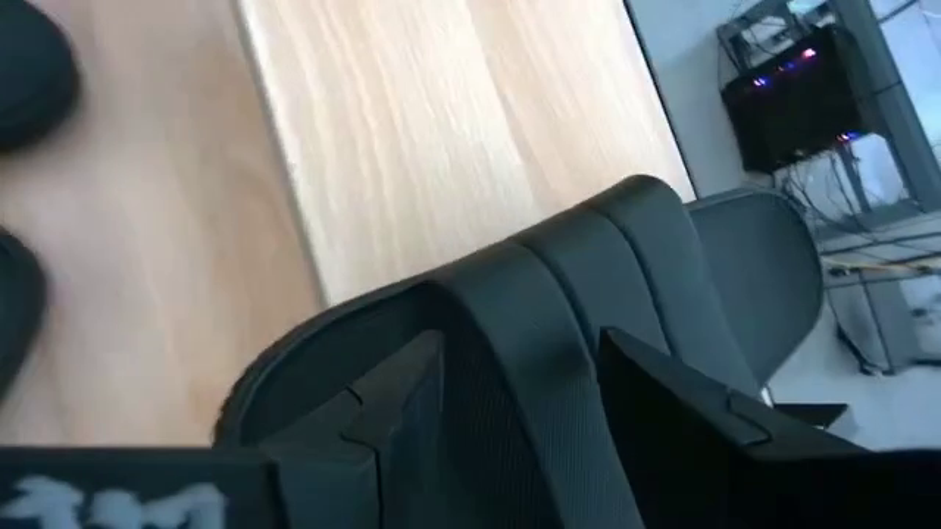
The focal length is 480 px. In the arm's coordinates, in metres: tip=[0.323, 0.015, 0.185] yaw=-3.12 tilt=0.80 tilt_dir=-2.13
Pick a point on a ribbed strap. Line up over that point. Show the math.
Ribbed strap: at (515, 338)
Spot straight below the gripper: (519, 347)
Offset right in the picture ≈ -0.002 m
Offset up in the picture ≈ 0.002 m
Picture right, in the arm's axes = (cos(yaw), sin(yaw)) = (cos(-3.12), sin(-3.12)) = (-1.000, -0.022)
Picture up, in the arm's axes = (-sin(yaw), cos(yaw)) = (0.022, -1.000)
Move = offset right * picture right + offset up * picture up = -0.002 * (-1.000, -0.022) + 0.002 * (0.022, -1.000) = (0.002, -0.002) m
Goal = tip + move = (0.323, 0.015) + (0.002, -0.002) = (0.325, 0.013) m
Distance to move = sqrt(0.002^2 + (-0.002)^2) = 0.003 m
Already lined up (within 0.02 m)? 0.003 < 0.02, so yes
